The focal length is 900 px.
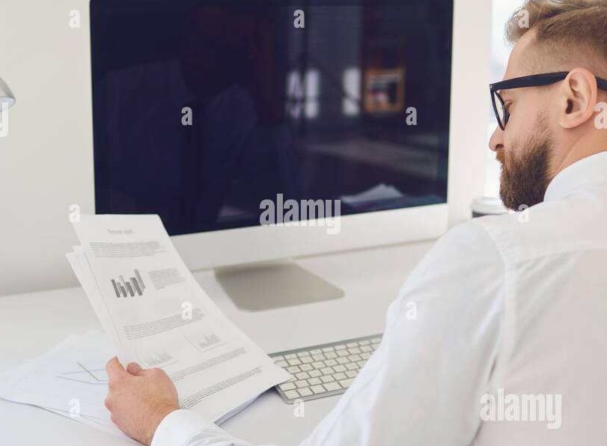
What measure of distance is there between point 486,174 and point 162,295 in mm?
1193

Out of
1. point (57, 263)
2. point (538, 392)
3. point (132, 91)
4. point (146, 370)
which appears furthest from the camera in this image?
point (57, 263)

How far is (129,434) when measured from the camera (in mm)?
1130

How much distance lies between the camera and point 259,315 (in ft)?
5.33

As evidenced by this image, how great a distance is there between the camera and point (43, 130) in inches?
67.7

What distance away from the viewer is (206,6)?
154 cm

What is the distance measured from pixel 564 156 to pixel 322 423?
0.42 m

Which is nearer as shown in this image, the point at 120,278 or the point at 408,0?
the point at 120,278

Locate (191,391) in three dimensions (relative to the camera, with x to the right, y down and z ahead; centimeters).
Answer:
(-15, 23, 123)

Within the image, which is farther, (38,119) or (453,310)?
(38,119)

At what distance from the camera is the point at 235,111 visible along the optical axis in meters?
1.61

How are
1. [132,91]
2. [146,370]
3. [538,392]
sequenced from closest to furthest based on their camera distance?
[538,392], [146,370], [132,91]

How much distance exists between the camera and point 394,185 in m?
1.79

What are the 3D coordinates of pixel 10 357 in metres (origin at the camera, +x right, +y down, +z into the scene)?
(-0.46, 0.21, 1.42)

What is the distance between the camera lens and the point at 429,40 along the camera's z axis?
1.77m

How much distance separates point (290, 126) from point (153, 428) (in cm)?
73

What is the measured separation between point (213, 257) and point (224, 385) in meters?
0.41

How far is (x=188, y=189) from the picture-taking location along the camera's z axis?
1.59m

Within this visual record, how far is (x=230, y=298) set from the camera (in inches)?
66.9

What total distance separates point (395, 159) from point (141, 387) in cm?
81

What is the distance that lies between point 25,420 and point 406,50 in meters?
0.99

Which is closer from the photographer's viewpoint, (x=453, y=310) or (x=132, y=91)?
(x=453, y=310)

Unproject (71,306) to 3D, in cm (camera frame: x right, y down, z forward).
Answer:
(-43, 16, 166)
